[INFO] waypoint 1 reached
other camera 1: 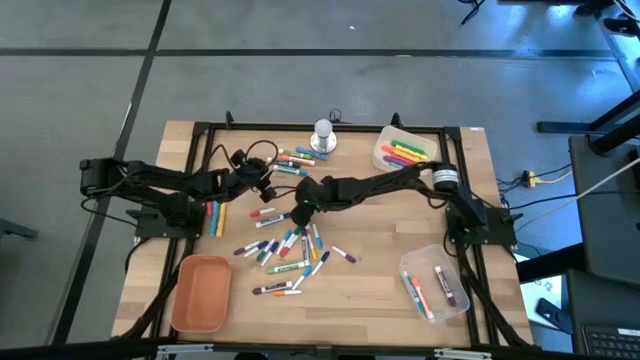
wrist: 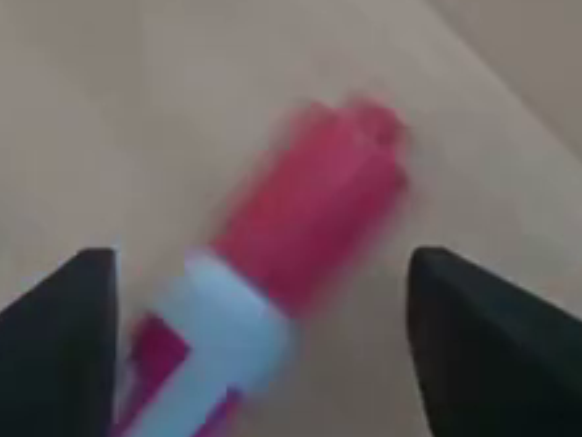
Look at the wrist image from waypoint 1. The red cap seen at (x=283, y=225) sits 12 cm from the camera.
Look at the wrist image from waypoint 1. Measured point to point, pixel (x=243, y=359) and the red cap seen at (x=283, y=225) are 2 cm apart.
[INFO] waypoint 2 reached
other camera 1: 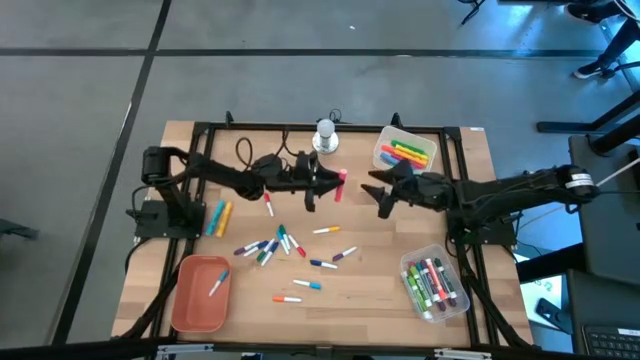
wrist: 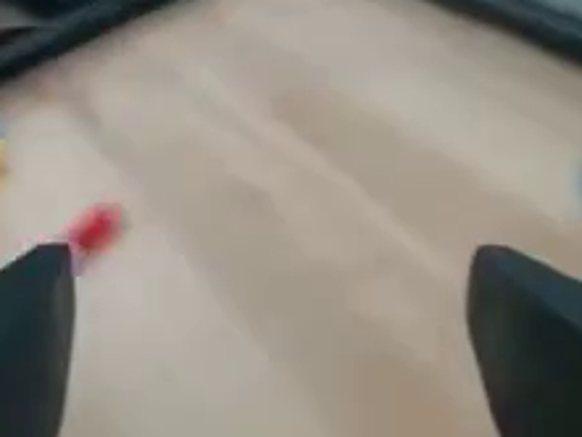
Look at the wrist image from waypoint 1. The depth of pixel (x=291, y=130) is 13 cm.
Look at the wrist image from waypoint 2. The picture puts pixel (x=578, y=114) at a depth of 46 cm.
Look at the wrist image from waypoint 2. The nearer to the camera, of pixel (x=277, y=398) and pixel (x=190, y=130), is pixel (x=277, y=398).
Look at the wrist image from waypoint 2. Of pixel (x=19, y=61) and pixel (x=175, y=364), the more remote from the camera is pixel (x=19, y=61).
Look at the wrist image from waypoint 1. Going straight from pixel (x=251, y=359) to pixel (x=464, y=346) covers 4 cm.
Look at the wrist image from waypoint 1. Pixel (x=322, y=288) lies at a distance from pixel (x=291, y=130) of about 2 cm.
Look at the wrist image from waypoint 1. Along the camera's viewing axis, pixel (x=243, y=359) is 12 cm out.
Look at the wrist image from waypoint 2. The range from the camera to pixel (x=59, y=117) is 57 cm.
